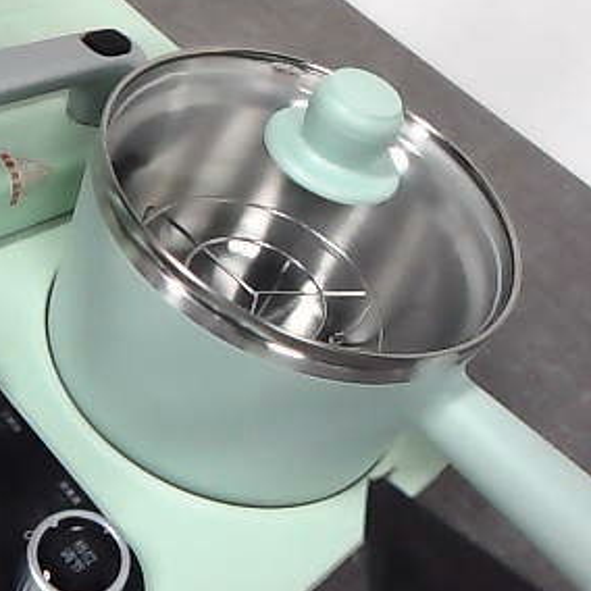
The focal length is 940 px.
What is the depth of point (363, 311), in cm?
37.6
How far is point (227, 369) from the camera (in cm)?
29.0
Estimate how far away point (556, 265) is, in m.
0.602
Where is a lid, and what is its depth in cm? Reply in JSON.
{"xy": [277, 261], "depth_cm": 38.6}
